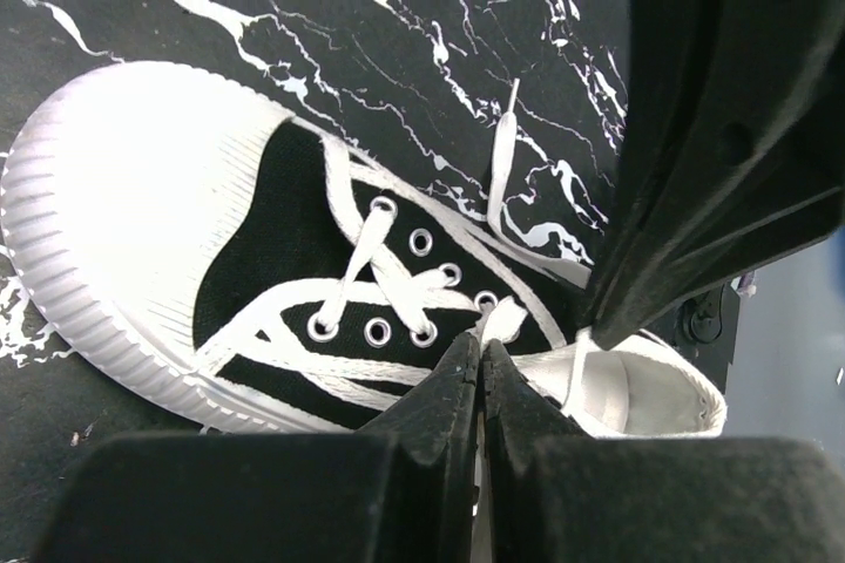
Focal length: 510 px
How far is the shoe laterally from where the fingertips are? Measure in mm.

Roughly 63mm left for the shoe.

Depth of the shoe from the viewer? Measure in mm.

136mm or so.

